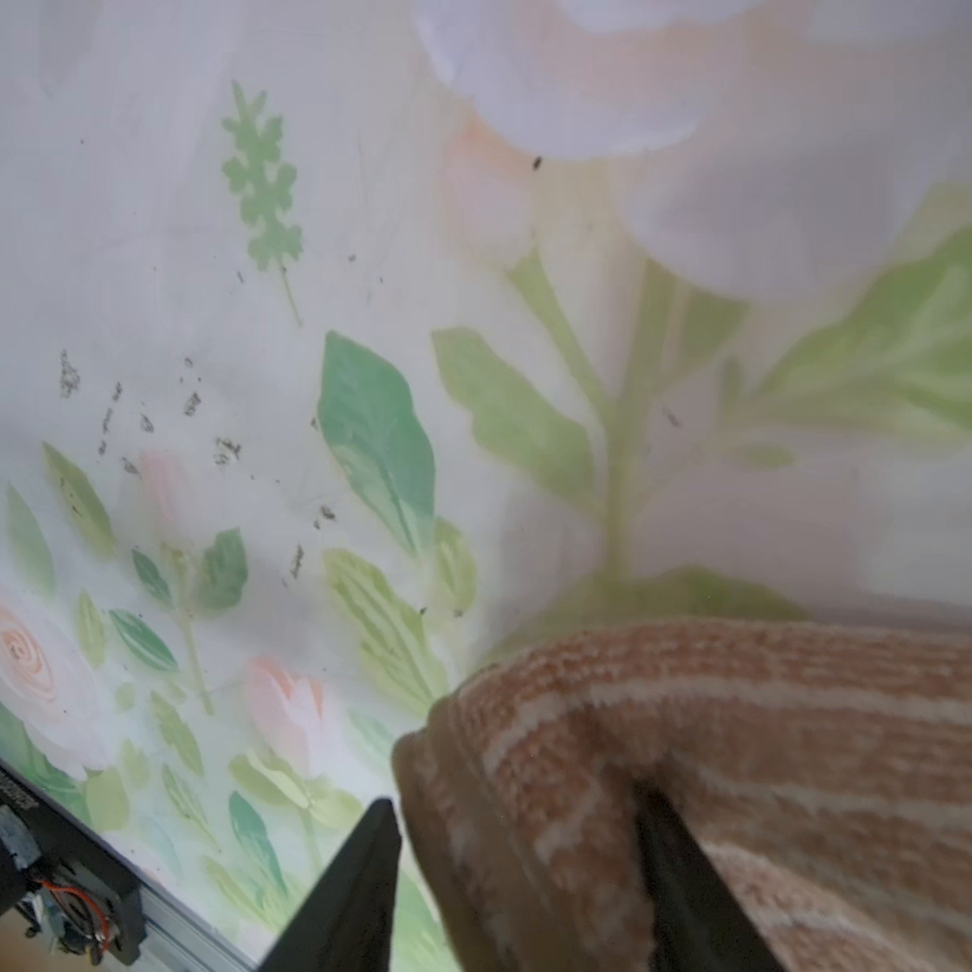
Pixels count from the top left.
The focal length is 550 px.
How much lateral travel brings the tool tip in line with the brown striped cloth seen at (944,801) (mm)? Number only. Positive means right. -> 63
